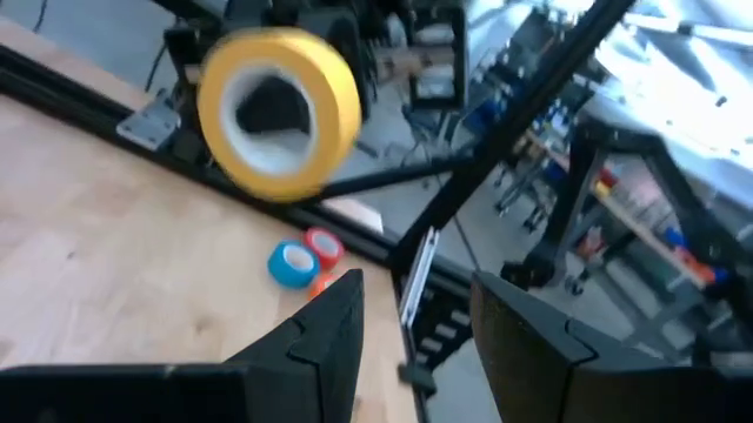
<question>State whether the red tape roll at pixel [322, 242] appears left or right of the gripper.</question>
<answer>left</answer>
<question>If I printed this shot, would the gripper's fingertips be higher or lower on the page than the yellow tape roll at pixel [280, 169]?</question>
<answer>lower</answer>
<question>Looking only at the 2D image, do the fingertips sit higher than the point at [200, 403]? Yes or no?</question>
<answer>yes</answer>
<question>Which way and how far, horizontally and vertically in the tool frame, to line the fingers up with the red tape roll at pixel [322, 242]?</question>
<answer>9.3 centimetres left, 16.8 centimetres down</answer>
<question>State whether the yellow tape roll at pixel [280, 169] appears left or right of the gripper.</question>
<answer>left</answer>
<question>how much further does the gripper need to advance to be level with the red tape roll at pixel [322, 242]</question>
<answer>40.6 centimetres</answer>
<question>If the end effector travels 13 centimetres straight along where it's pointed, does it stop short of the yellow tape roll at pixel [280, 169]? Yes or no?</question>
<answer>no</answer>
